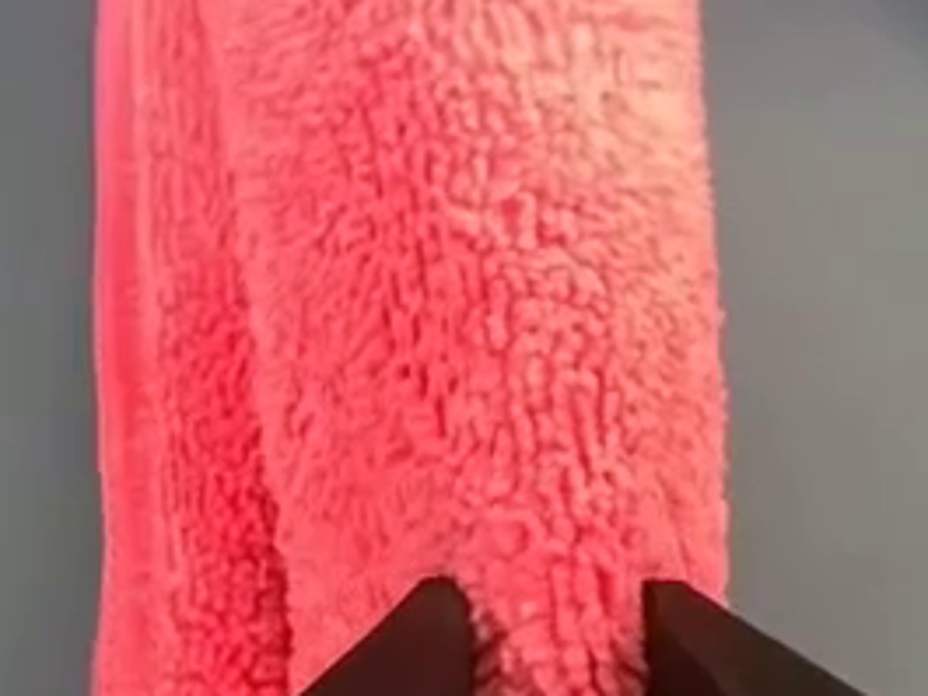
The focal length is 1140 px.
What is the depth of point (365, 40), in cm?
10.9
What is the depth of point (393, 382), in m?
0.106
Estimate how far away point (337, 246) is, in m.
0.109
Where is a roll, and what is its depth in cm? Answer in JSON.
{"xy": [421, 257], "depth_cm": 10.6}
